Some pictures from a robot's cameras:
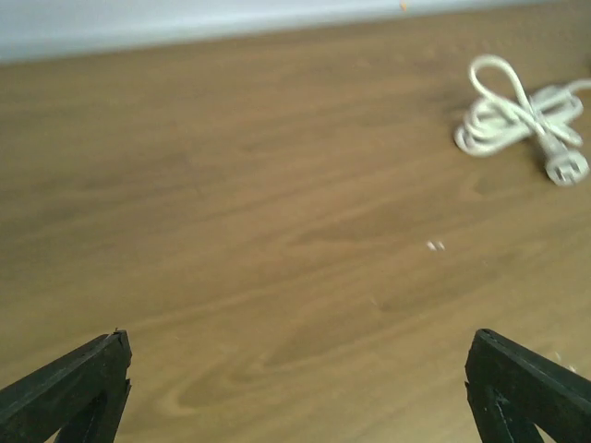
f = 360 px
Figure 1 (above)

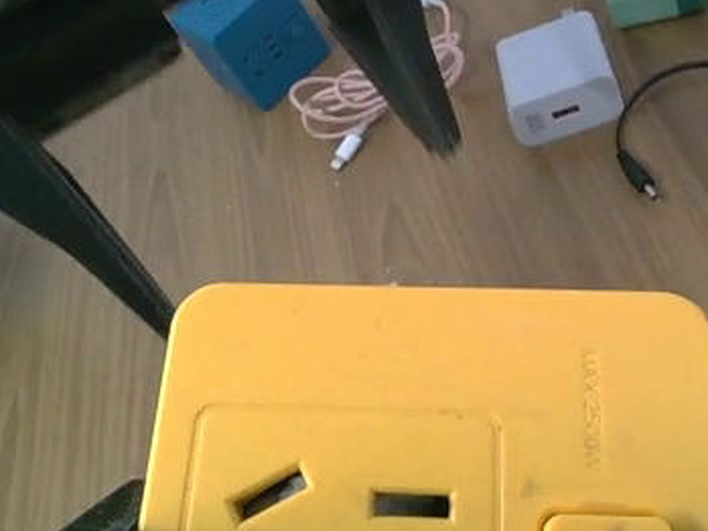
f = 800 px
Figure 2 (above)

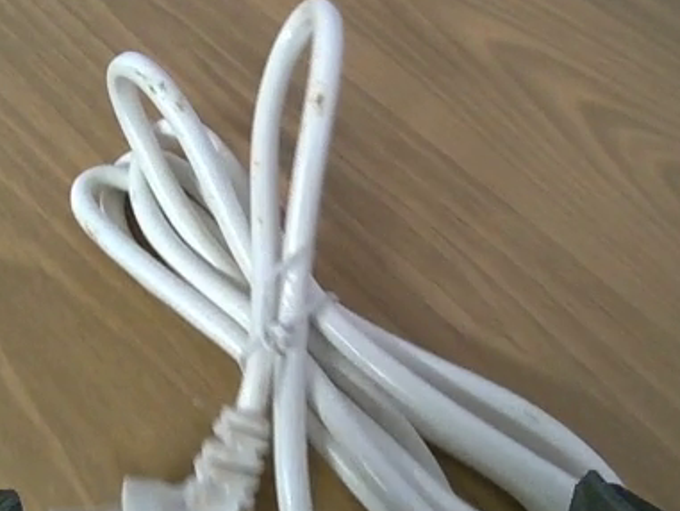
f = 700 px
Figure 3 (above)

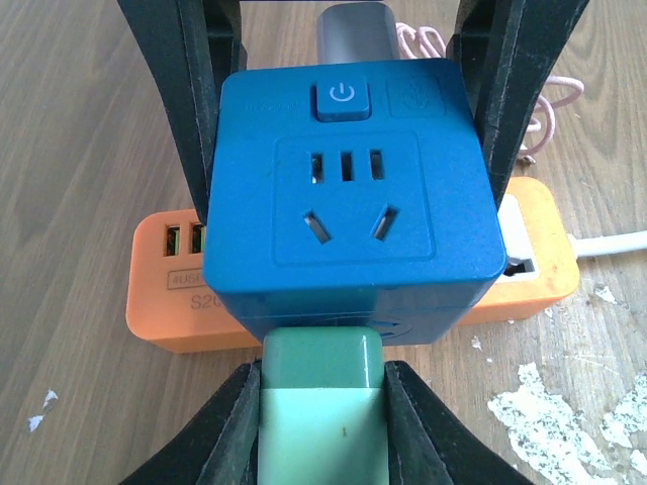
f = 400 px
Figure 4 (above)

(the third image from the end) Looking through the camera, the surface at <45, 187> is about 19 cm away.
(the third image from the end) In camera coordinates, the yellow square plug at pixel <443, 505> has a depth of 8 cm.
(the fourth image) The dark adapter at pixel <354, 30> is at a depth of 12 cm.
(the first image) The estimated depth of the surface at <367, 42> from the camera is 39 cm.
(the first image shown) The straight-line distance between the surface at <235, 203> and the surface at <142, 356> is 13 cm.
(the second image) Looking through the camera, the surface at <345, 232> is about 40 cm away.
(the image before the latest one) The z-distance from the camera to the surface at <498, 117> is 22 cm.
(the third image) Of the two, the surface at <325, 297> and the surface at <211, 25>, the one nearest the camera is the surface at <325, 297>.
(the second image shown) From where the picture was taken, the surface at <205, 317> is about 9 cm away.
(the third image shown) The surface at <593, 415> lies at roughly 18 cm from the camera.
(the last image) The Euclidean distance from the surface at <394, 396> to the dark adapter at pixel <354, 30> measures 11 cm.
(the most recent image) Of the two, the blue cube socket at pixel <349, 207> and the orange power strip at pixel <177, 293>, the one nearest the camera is the blue cube socket.
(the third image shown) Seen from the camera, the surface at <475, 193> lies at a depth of 21 cm.
